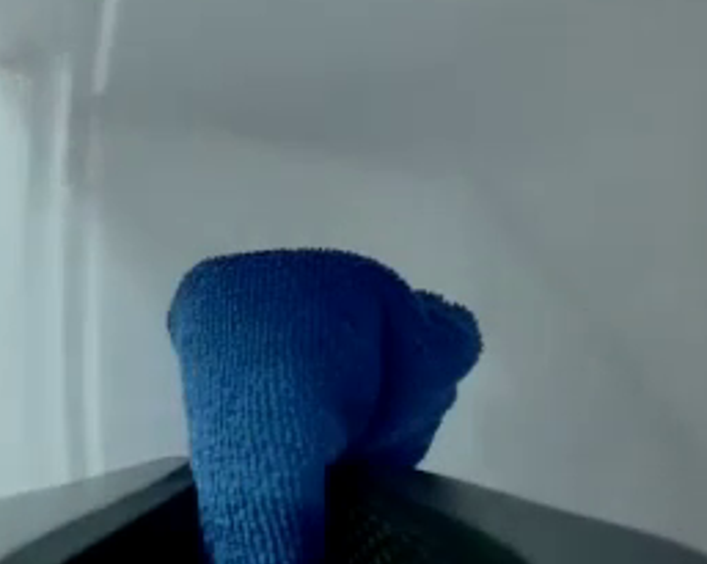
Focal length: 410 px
### What's the length of the vector from pixel (408, 526) to pixel (243, 419) in metres? Tell me briefly.
Just about 0.038 metres.

### For the log: distance between pixel (378, 540) and pixel (259, 383) in metres? Tell me briefly.
I get 0.039 metres.

### In this image, is pixel (290, 394) over 0.1 metres away from the camera?
No

### Find the distance between pixel (408, 526) and the camera. Report lengths in metres. Tell me briefly.
Its depth is about 0.071 metres.

### What's the z-distance of pixel (196, 510) from the camera in metres? Tell me briefly.
I'd say 0.080 metres.

### Please give distance of pixel (196, 510) from pixel (215, 400). Report lengths in metres. Tell me briefly.
Straight line: 0.025 metres.

### What is the depth value of pixel (378, 540) in metres? Tell me briefly.
It's 0.075 metres away.

